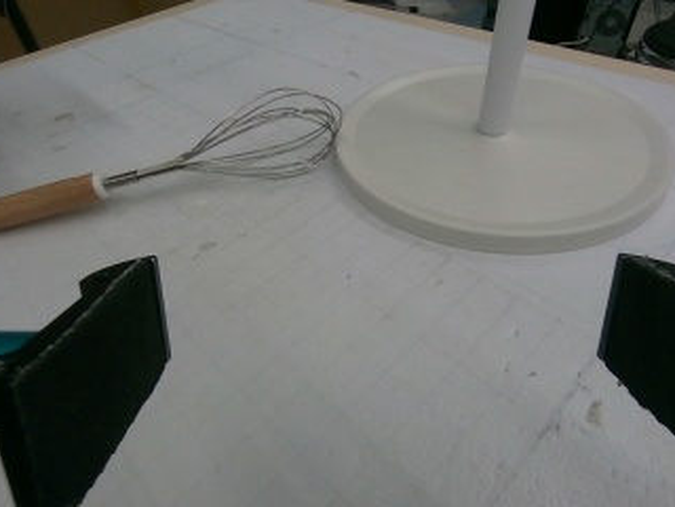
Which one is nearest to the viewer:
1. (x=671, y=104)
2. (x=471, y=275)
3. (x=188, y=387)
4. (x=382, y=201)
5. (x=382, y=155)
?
(x=188, y=387)

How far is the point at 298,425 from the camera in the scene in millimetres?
178

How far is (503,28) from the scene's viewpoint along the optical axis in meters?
0.256

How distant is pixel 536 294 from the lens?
21.5cm

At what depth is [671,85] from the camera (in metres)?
0.353

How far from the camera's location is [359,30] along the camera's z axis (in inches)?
19.19

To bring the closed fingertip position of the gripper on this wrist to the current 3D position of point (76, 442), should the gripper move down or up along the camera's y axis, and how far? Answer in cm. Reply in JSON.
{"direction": "down", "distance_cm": 2.0}

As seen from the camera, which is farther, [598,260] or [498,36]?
[498,36]

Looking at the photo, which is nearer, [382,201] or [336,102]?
[382,201]

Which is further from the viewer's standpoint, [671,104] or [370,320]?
[671,104]

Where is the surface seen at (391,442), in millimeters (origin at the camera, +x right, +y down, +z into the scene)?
(20, 70, 171)

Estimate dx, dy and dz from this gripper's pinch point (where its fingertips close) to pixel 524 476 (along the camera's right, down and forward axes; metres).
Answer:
(0.057, 0.071, 0.046)

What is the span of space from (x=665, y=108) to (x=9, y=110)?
0.541 m

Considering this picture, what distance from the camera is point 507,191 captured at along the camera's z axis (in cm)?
25.4

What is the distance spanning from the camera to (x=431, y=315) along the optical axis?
0.211 meters

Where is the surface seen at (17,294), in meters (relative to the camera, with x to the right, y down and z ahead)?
(-0.170, 0.022, 0.240)

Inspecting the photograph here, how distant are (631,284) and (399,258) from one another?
15.7 centimetres

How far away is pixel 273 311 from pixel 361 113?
0.582 feet

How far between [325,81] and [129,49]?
0.831 feet

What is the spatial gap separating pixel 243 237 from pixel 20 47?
1.926 metres

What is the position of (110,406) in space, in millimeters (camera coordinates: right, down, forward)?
(-36, 24, 71)

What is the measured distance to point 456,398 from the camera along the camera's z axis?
0.595ft

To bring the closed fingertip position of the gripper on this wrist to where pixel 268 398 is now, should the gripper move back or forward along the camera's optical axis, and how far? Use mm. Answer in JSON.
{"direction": "forward", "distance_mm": 75}

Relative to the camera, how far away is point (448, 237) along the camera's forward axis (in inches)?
9.50

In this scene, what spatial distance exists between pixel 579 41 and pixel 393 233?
5.395ft

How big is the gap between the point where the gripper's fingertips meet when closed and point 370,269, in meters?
0.123

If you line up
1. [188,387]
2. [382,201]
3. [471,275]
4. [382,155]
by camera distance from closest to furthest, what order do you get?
[188,387]
[471,275]
[382,201]
[382,155]
